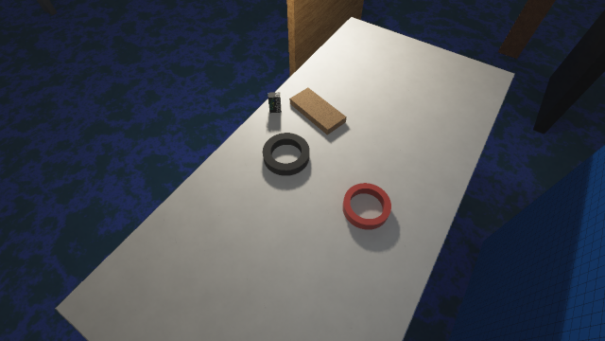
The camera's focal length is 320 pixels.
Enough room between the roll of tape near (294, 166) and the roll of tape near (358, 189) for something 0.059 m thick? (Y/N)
Y
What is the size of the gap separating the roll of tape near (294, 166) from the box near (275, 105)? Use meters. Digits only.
0.095
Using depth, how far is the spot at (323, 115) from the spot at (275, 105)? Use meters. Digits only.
0.133
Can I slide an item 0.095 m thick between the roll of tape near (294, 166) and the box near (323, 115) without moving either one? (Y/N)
N
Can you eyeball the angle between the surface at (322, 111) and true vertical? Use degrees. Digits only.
90
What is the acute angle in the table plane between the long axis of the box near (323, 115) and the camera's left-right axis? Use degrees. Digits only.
49
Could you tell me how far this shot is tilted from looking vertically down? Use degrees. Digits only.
34
